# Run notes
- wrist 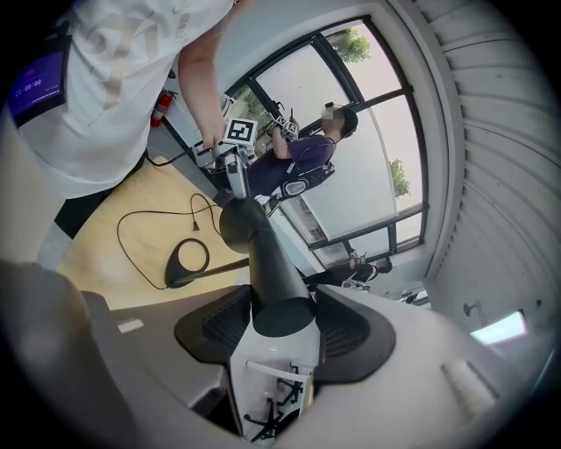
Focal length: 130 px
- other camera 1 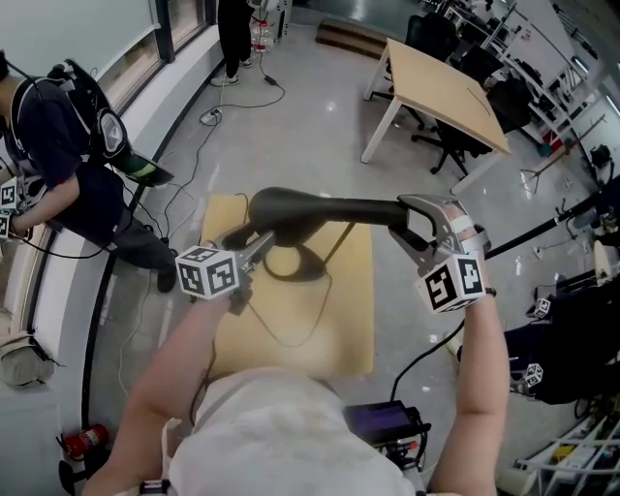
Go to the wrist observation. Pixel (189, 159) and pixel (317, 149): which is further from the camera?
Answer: pixel (189, 159)
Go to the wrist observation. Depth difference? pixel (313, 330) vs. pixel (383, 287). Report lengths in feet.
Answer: ~1.1 feet
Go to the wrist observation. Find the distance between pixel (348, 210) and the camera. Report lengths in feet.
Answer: ~6.1 feet
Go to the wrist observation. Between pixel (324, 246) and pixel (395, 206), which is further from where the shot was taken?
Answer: pixel (324, 246)
